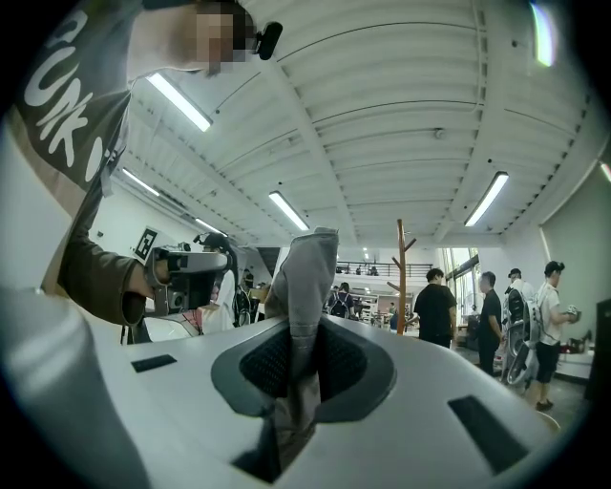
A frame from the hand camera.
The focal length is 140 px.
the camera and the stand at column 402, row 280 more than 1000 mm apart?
nope

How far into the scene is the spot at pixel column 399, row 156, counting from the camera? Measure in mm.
It's roughly 1417 mm from the lens.

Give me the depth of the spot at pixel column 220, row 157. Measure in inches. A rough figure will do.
Depth: 76 in.

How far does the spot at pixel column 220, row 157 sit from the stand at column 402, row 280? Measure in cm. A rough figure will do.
Best guess: 278 cm.

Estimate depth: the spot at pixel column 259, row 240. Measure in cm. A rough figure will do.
Maybe 472 cm.

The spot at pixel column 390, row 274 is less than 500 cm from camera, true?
nope

